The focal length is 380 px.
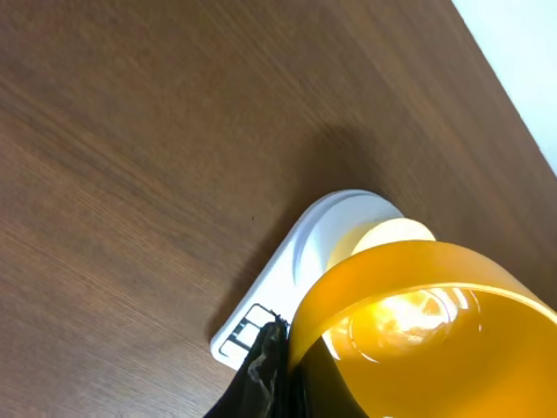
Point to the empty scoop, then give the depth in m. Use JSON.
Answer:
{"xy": [448, 331], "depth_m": 0.109}

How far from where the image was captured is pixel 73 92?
29.0 cm

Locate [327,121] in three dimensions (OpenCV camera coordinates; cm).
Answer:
(5.1, -9.0, 38.5)

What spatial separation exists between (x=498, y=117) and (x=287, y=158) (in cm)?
33.1

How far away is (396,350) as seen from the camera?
11.1 cm

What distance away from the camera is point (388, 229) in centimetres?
32.3

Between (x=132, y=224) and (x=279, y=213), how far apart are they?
5.22 inches

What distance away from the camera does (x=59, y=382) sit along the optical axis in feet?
0.99

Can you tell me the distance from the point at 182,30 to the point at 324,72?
14.1cm

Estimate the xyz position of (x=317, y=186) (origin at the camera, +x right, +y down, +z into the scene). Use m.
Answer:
(0.040, -0.023, 0.387)

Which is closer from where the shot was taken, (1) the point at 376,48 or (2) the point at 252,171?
(2) the point at 252,171

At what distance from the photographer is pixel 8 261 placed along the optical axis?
0.28 meters

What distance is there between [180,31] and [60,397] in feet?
1.02

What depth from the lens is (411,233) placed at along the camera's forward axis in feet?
1.09

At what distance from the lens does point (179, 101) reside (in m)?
0.32

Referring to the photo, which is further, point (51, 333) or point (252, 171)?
point (252, 171)

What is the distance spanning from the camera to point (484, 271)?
0.270ft

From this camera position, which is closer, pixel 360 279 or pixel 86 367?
pixel 360 279
